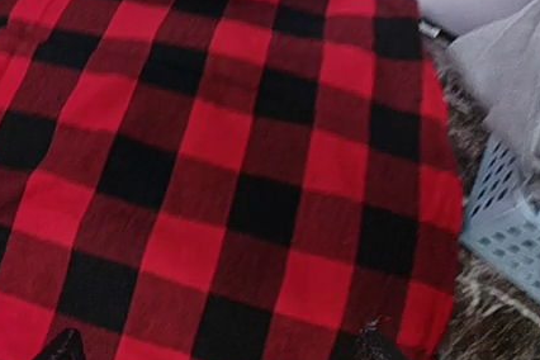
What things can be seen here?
There is a checked cloth, a light blue plastic basket with holes, some pale fabric, a shaggy rug-like surface and dark gripper tips at the bottom edge.
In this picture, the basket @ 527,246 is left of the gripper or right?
right
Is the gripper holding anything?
No, the gripper doesn't appear to be holding anything.
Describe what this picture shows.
A red and black checked cloth fills most of the view, with a shaggy surface and part of a light blue plastic basket to its right.
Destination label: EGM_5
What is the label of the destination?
The destination label is EGM_5.
